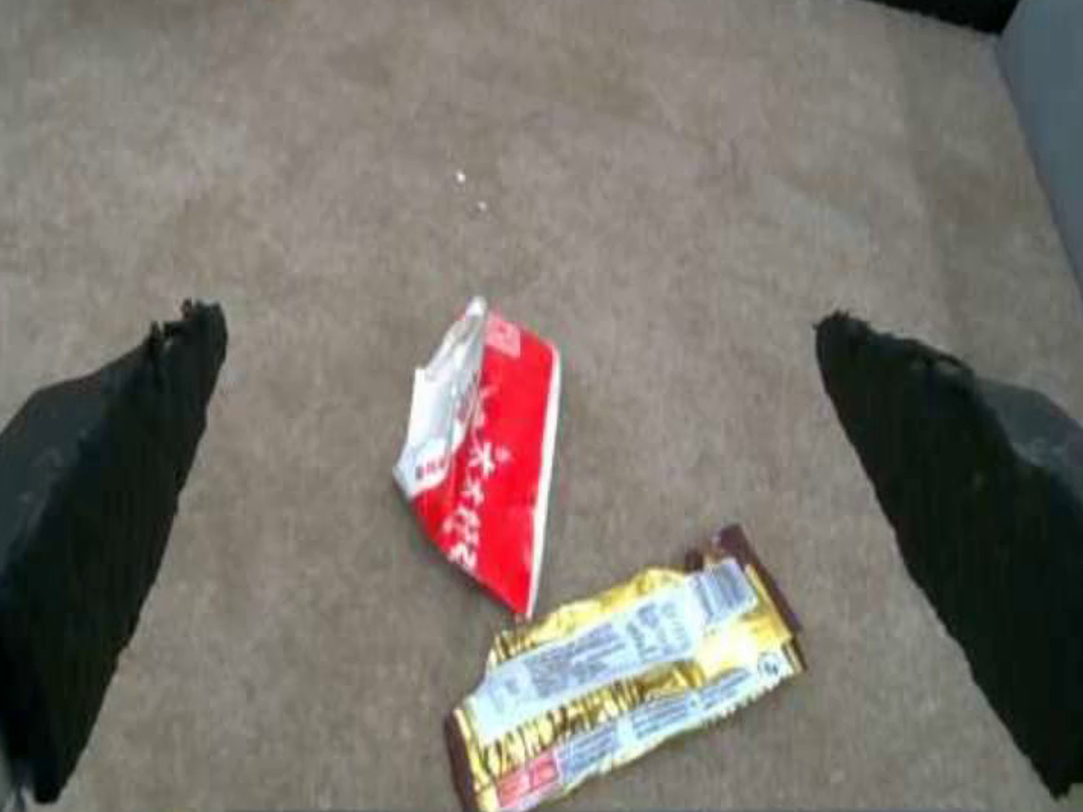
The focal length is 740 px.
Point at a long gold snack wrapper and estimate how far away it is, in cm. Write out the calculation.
Position in the image: (635, 665)
Edge pixels: (451, 753), (780, 595)
Apparent size = sqrt((780 - 451)**2 + (753 - 595)**2) = 365 px
Actual size ~ 20.5 cm
Depth = focal length * actual size / apparent size = 740 * 20.5 / 365 = 41.6 cm
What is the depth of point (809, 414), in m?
0.536
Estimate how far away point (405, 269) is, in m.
0.577
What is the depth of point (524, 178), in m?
0.657
